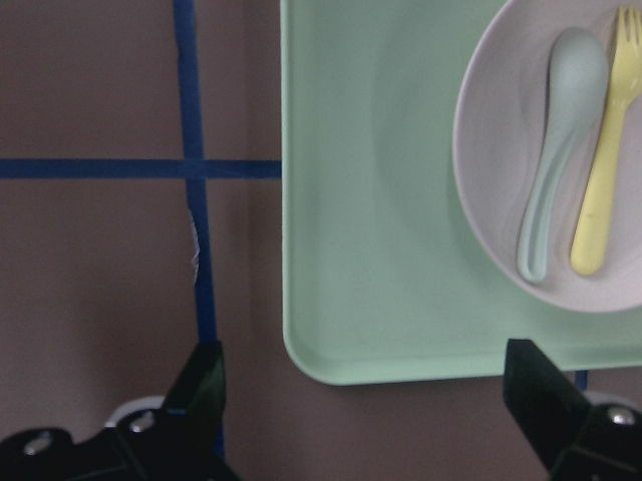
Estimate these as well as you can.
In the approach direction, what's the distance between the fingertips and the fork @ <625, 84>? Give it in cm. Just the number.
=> 11.6
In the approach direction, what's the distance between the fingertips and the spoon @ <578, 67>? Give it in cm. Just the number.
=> 10.8
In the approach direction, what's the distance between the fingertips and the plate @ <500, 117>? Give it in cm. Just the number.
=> 10.6
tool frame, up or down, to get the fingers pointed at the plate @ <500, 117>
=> up
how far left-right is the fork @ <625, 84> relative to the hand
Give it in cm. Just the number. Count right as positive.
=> 14.4
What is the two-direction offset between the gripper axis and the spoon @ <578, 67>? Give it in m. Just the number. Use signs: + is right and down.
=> 0.114, -0.107
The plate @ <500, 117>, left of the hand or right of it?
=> right
